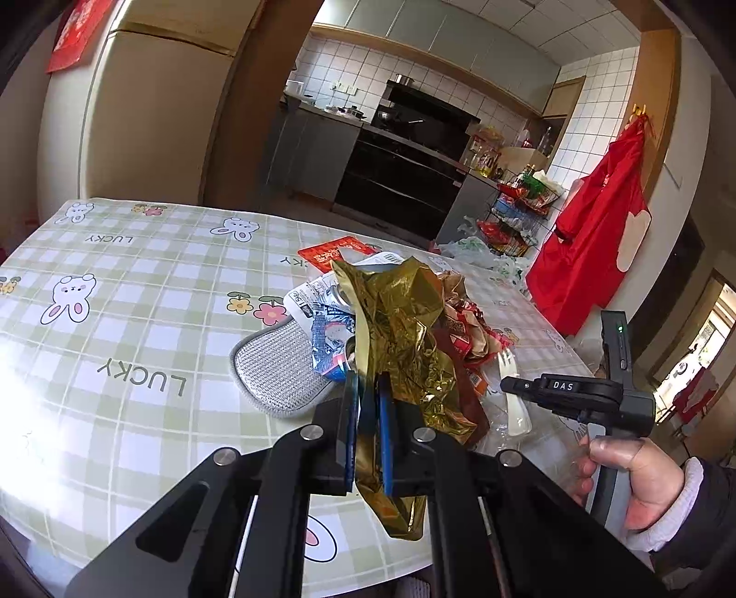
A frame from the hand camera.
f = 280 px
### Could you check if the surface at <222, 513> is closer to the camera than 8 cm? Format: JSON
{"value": true}

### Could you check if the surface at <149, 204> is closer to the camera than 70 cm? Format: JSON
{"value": true}

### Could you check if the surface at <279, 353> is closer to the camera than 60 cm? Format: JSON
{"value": true}

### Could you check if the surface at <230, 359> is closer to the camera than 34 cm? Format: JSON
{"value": true}

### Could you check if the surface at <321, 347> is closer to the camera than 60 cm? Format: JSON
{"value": true}

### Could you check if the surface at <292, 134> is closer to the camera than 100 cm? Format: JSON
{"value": false}

